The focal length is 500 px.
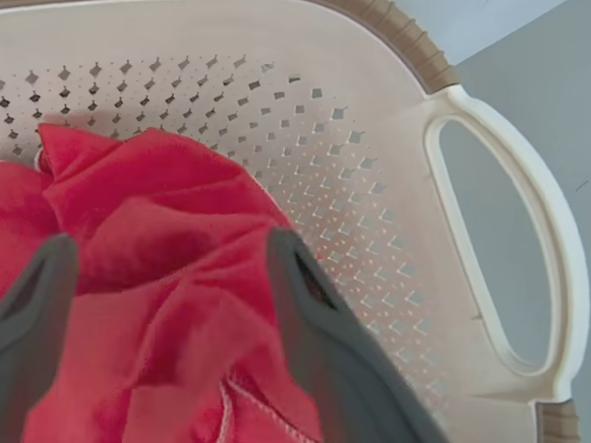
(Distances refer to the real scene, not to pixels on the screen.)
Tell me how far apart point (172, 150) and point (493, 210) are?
0.257 m

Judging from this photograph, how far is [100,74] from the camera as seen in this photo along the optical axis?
18.9cm

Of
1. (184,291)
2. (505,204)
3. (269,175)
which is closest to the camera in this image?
(184,291)

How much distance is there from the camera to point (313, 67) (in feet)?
0.666

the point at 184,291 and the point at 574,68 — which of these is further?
the point at 574,68

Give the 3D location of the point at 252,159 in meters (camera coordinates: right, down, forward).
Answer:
(-0.022, -0.032, 0.264)

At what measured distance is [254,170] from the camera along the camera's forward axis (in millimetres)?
268

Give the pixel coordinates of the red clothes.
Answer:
(157, 190)

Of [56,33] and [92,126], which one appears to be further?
[92,126]

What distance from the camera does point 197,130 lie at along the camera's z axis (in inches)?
10.10

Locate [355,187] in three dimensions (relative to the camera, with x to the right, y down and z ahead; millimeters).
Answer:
(25, -15, 224)

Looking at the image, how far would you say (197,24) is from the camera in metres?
0.181

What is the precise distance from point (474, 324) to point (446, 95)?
0.081 metres

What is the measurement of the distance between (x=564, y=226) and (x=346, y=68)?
8.8cm

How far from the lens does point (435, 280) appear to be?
0.680 ft

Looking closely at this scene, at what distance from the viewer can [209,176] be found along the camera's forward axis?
192 mm

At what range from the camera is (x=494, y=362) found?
0.193 meters

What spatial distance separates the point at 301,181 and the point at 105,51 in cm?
11.3
